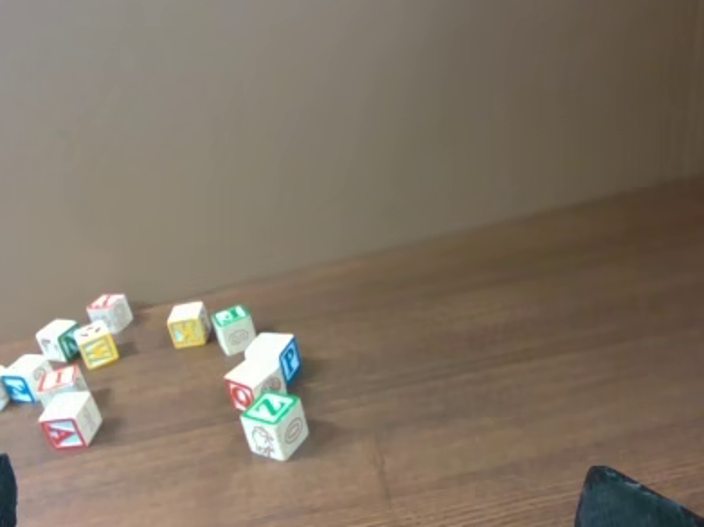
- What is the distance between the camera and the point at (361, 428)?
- 0.393 m.
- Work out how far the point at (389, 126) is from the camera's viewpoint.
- 0.604 m.
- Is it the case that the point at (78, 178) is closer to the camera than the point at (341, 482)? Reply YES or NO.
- NO.
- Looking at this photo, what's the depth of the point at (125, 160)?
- 0.564 m.
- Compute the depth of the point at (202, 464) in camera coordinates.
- 0.381 m.
